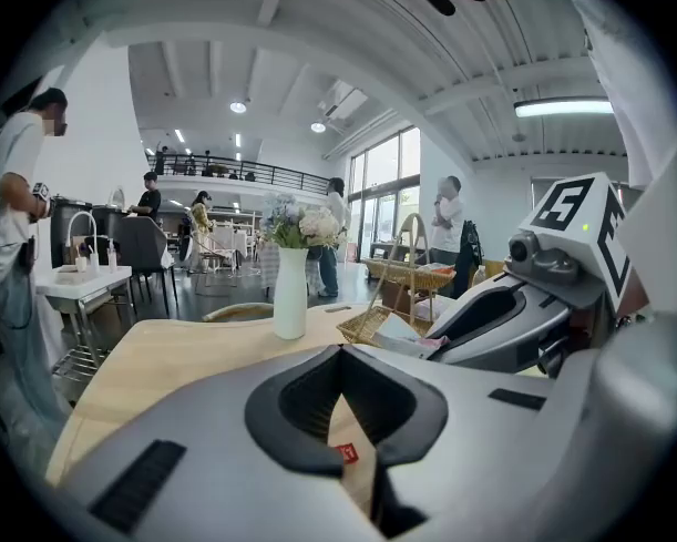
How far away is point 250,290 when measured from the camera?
195.6cm

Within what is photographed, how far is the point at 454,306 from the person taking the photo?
14.1cm

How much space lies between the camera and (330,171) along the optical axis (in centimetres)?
567.7

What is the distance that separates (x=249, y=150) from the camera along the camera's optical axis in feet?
13.747

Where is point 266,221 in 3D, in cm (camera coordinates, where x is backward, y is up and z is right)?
(-33.8, 10.9, -15.7)

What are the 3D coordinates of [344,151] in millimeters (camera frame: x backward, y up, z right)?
(-4950, 4091, 202)

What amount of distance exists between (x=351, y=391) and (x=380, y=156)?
5667mm

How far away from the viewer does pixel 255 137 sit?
4.007 meters

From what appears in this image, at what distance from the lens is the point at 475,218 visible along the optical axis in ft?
8.225

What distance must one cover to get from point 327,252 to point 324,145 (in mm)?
5433

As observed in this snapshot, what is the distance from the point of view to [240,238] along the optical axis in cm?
278.4

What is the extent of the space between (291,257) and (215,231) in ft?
9.241

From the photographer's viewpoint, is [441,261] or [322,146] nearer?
[441,261]

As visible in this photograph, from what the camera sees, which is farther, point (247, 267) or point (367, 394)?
point (247, 267)

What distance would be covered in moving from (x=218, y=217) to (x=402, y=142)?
587.6cm

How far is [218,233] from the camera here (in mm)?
2390

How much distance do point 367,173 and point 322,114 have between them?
2232 millimetres

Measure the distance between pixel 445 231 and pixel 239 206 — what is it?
5836mm

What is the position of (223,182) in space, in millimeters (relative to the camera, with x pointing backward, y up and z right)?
(-3956, 2598, -3389)

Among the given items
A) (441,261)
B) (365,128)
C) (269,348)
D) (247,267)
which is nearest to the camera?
(269,348)

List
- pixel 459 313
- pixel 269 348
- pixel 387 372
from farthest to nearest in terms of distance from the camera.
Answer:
pixel 269 348 → pixel 459 313 → pixel 387 372

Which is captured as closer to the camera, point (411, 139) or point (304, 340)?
point (304, 340)

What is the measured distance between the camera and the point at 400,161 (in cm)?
379.8
